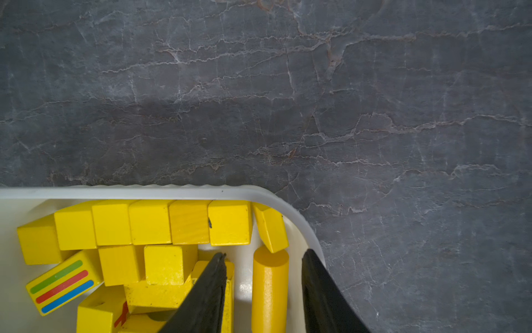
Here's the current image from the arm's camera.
To grasp the small yellow block located at (230, 213), the jaws have to slide left.
The lateral shift required before the jaws line up with the small yellow cube located at (148, 212) is 3 inches to the left.
Along where the gripper points, the separation between its tips and the small yellow cube located at (148, 212) is 2 inches.
